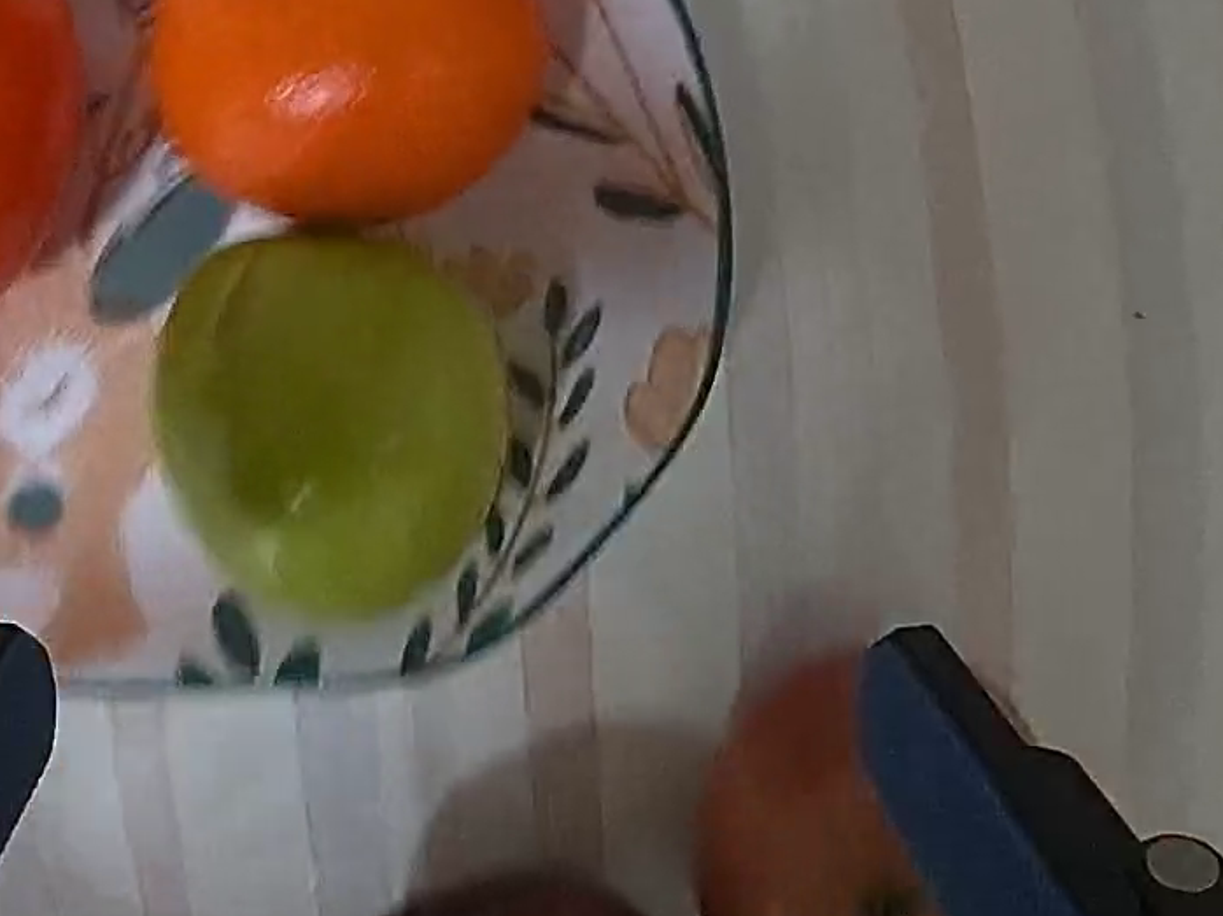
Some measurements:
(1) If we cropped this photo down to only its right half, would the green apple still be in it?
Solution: no
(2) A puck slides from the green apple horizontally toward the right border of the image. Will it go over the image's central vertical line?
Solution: yes
